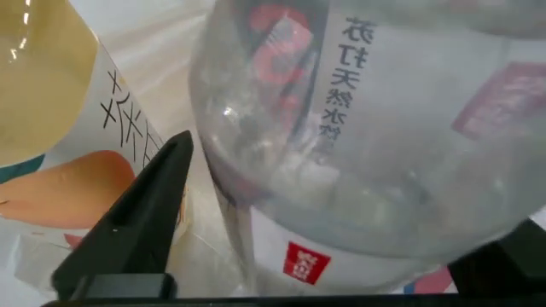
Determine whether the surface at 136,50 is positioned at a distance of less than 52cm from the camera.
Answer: Yep
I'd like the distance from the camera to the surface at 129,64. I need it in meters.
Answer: Roughly 0.263m
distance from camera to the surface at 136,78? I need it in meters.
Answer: Roughly 0.254m
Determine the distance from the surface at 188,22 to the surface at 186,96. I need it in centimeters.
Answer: Roughly 10.7cm
